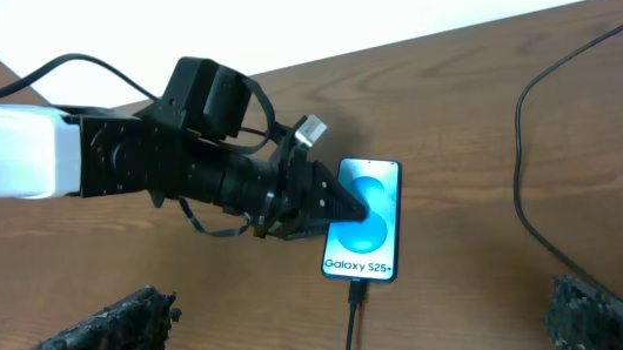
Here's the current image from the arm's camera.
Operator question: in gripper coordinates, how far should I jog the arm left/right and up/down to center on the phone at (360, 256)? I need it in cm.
1.1 cm right / 16.9 cm down.
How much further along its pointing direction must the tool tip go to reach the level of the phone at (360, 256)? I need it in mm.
265 mm.
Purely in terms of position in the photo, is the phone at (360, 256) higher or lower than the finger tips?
Higher.
